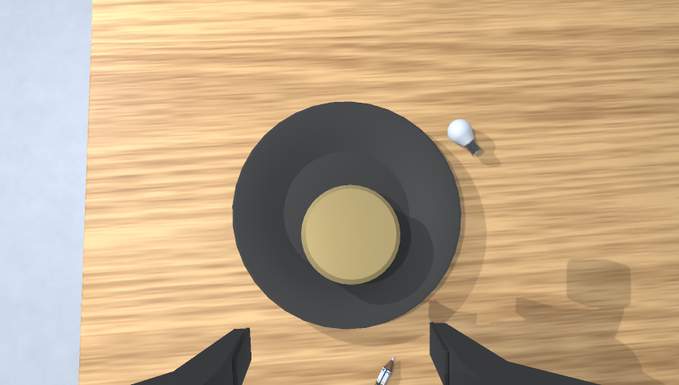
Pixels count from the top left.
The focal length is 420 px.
<question>What's the z-distance of the surface at [182, 26] from the camera (centimeters)? Leave out the unit.</question>
<answer>43.2</answer>
<question>what's the real distance the bulb at [463, 135] to the can at [351, 234]
Report lengths in centimeters. Leave out the unit.</question>
<answer>14.6</answer>
<question>Estimate, in the real 3D scene, the distance from the plate at [325, 164] to the surface at [497, 39]. Report lengths in centimeters. Leave out the unit.</question>
<answer>22.6</answer>
<question>Estimate depth: the plate at [325, 164]. Report lengths in centimeters. Leave out the unit.</question>
<answer>40.7</answer>
<question>Work out how far the bulb at [463, 135] is from the camera's viewpoint. Report lengths in centimeters. Leave out the unit.</question>
<answer>40.1</answer>
<question>What's the camera depth reading for the can at [351, 234] (centimeters)? Leave out the unit.</question>
<answer>35.8</answer>
<question>Need depth of the surface at [152, 231] from the camera. Report lengths in centimeters. Leave out the unit.</question>
<answer>39.3</answer>
<question>Quick one: depth of the surface at [477, 157] (centimeters)? Leave out the unit.</question>
<answer>41.9</answer>
